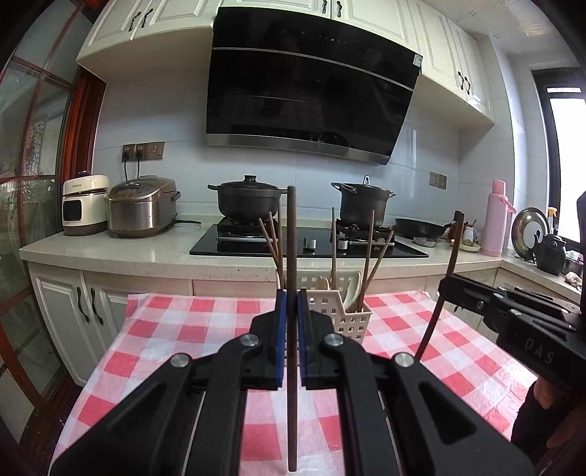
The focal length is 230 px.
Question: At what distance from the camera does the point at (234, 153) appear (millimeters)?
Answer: ~1015 mm

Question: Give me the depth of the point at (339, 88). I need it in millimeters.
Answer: ~790 mm

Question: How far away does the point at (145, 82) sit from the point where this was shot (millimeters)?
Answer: ~799 mm

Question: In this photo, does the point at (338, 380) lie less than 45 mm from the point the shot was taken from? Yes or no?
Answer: no

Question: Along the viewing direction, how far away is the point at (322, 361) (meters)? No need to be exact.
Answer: ~0.07 m

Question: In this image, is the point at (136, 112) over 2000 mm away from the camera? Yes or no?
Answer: no

